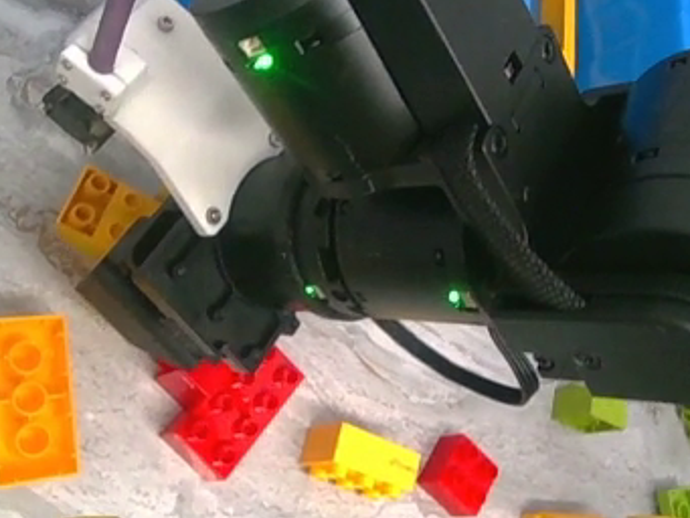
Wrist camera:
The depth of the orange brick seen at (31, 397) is 31 cm.
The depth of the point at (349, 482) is 38 cm.
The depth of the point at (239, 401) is 36 cm.
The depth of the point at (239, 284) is 28 cm.
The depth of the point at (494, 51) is 18 cm.
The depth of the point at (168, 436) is 35 cm.
